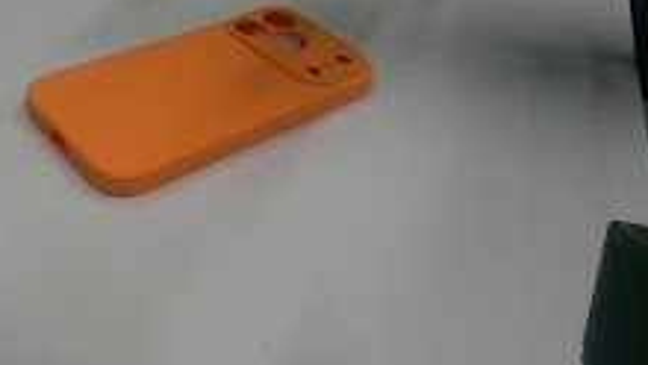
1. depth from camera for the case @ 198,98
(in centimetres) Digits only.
26.5
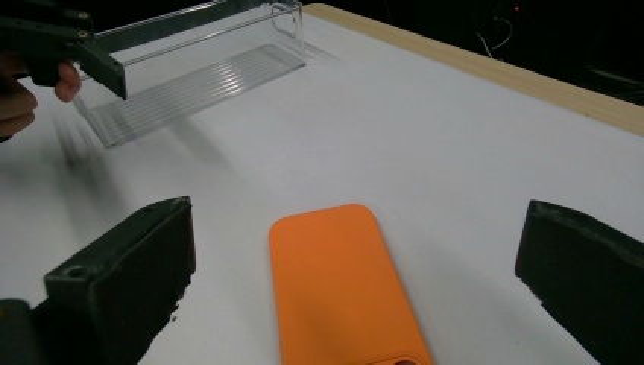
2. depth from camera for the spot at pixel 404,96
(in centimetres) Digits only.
35.9
